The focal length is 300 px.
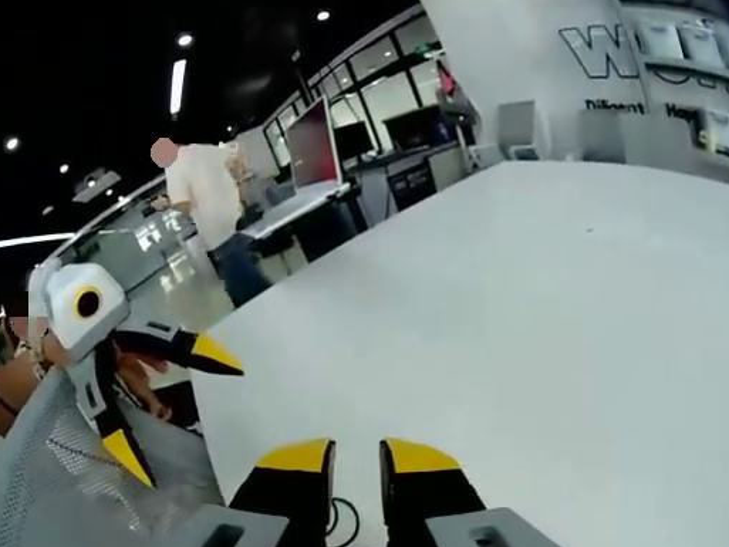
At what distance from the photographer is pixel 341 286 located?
0.499 meters

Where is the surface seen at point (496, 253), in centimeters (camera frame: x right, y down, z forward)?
(19.9, -3.2, 42.3)

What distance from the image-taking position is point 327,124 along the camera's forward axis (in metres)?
0.664

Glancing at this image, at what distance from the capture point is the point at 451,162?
91.99 inches

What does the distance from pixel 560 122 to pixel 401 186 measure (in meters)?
1.398

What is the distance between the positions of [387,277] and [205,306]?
3070 millimetres

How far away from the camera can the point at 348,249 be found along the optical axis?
0.654m

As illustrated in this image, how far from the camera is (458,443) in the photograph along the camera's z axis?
19.0 centimetres

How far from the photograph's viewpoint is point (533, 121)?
1.739 m

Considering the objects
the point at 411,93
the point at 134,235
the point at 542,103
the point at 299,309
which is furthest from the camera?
the point at 134,235

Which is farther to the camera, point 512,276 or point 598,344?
point 512,276

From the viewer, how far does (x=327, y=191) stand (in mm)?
743

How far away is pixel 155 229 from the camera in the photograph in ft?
14.743

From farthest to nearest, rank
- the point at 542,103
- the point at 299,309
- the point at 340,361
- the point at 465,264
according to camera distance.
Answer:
1. the point at 542,103
2. the point at 299,309
3. the point at 465,264
4. the point at 340,361

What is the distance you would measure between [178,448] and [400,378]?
254 millimetres

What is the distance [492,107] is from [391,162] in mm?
999

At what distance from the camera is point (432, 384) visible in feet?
0.827

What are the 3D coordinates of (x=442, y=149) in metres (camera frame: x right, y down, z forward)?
(0.638, -1.016, 2.261)

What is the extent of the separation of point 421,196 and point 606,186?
5.964 feet

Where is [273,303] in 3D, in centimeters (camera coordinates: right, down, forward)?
(-16.6, 5.4, 53.1)

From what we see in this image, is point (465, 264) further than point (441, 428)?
Yes

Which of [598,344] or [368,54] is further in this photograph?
[368,54]

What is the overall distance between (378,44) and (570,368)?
14.065ft
